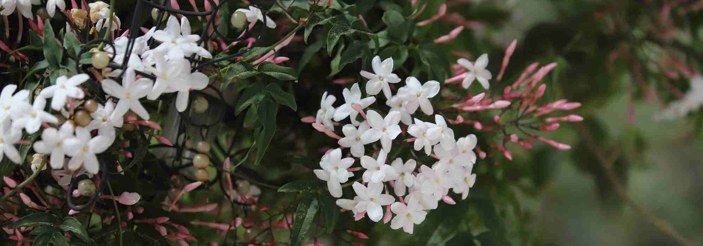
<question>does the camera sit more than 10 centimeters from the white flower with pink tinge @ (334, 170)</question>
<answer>yes</answer>
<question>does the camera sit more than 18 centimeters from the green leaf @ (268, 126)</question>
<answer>yes</answer>
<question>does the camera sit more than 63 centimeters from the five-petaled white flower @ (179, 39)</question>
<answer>no</answer>
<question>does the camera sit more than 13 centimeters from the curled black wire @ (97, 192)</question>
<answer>yes</answer>
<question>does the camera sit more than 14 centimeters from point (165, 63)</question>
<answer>yes</answer>
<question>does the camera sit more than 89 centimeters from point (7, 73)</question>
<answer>no</answer>
